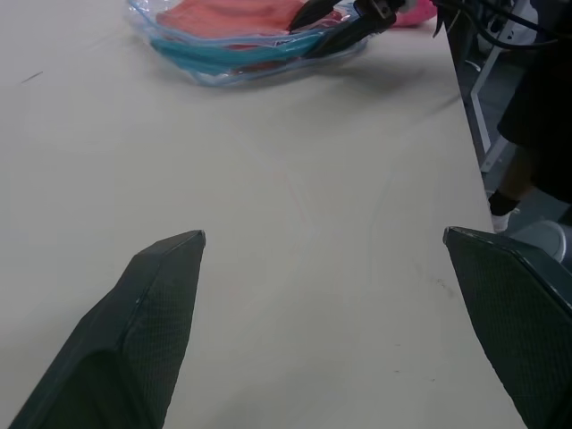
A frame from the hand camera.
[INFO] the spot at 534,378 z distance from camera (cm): 7
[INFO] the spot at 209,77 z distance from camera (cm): 33
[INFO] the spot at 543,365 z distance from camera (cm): 6
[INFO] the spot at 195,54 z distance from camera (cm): 32
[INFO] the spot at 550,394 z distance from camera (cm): 6
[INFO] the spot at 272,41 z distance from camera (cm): 33
